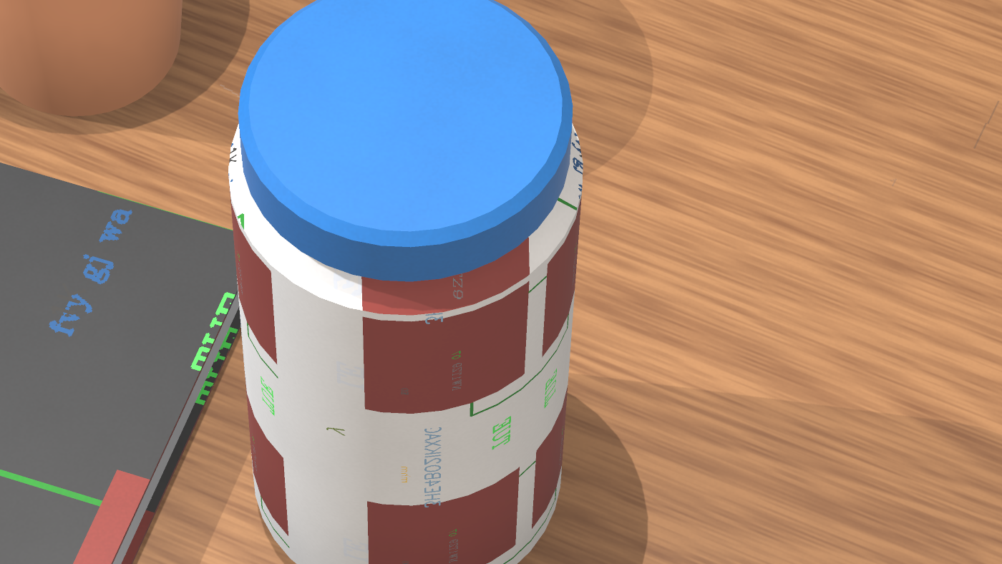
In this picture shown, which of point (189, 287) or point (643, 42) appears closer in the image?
point (189, 287)

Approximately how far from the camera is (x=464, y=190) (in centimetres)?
57.8

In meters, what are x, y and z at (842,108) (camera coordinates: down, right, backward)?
(-0.041, 0.081, -0.762)

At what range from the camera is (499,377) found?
614mm

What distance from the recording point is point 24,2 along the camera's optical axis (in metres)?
0.715

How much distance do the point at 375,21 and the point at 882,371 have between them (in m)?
0.177

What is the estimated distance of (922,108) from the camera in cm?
76.2

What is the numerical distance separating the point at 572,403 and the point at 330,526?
0.259ft

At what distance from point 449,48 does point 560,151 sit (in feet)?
0.100

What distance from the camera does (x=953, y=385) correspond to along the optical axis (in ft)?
2.358

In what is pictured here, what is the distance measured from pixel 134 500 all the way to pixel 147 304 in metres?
0.050

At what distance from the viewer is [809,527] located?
698mm

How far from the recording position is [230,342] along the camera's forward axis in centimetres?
72.0

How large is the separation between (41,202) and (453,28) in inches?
6.25

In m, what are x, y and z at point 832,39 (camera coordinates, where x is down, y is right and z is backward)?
(-0.058, 0.079, -0.773)

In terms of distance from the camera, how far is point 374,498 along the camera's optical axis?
64.3 cm

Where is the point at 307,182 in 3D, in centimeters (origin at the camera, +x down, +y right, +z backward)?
(-1.8, -3.5, -57.8)

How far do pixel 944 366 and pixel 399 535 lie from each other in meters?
0.142

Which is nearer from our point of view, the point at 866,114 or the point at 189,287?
the point at 189,287

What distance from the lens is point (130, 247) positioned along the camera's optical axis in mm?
717
